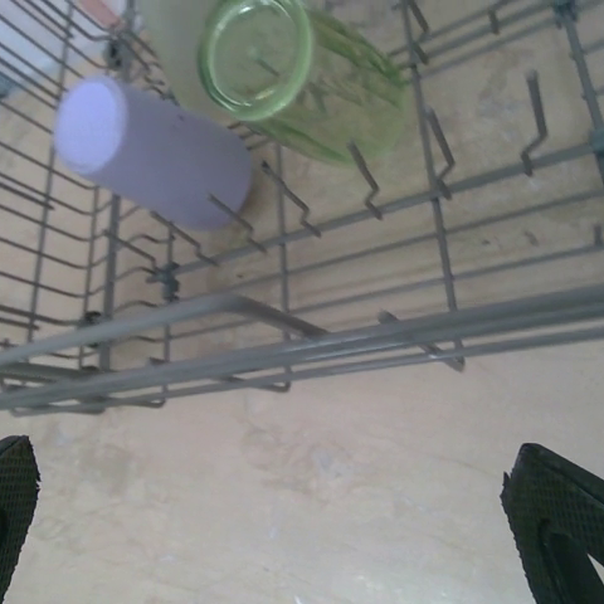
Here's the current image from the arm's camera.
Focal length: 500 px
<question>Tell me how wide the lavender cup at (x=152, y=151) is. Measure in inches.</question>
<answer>Probably around 2.7 inches.</answer>
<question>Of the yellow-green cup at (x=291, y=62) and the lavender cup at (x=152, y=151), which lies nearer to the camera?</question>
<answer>The yellow-green cup, it seems.</answer>
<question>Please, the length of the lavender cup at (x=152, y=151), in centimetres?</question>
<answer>Maybe 14.2 centimetres.</answer>
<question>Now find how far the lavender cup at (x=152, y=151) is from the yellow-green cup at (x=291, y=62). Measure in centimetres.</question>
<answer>About 11.5 centimetres apart.</answer>
